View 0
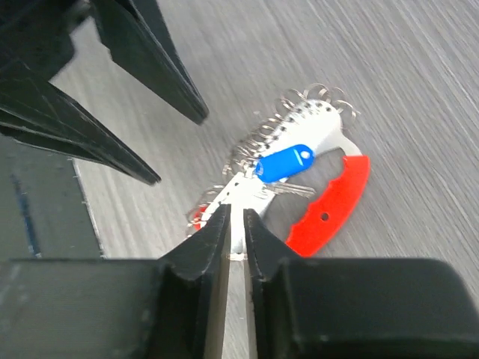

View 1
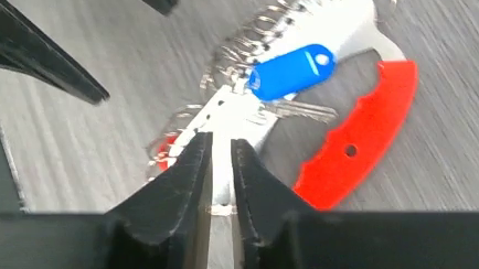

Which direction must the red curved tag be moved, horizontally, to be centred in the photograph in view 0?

left

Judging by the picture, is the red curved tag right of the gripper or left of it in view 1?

right

